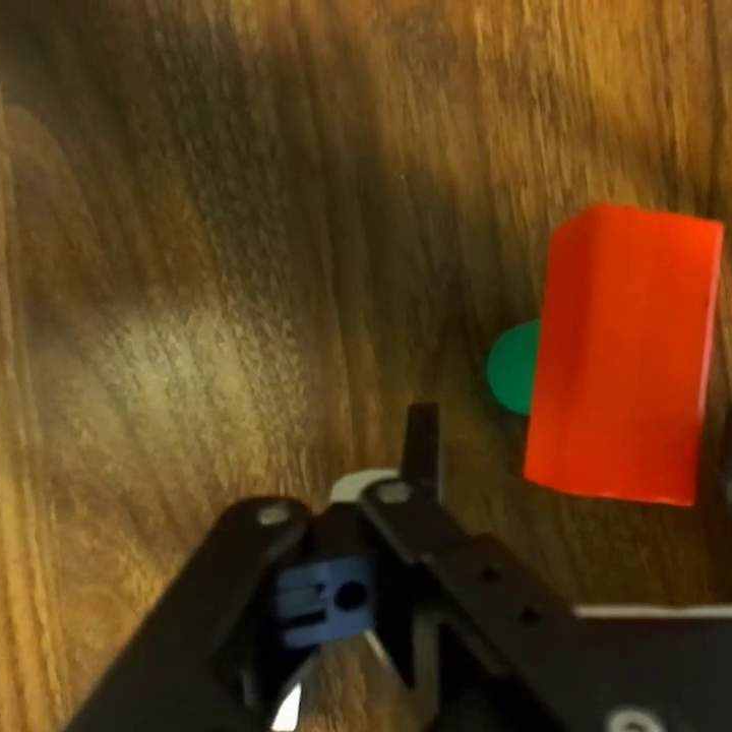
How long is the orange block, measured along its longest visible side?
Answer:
It's 2 inches long.
